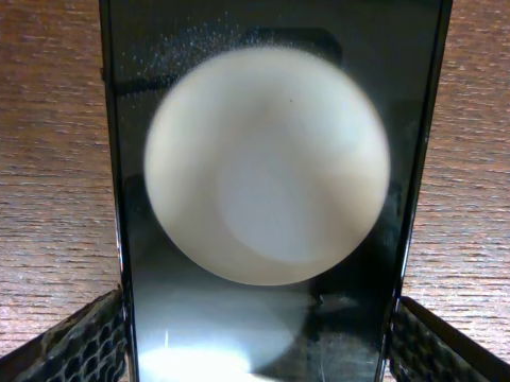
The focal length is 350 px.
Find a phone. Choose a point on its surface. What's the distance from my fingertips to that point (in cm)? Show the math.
Where the fingertips would meet: at (261, 313), depth ≈ 9.5 cm
Phone: at (216, 328), depth ≈ 9.1 cm
Ahead = object depth - fingertip depth = 9.1 - 9.5 = -0.4 cm
Right of the fingertips ≈ -1.2 cm
Down from the fingertips ≈ 0.2 cm
Distance = sqrt(ahead^2 + right^2 + down^2) = sqrt((-0.4)^2 + (-1.2)^2 + 0.2^2) = 1.3 cm
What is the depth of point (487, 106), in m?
0.084
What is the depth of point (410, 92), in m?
0.076
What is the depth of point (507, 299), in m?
0.098
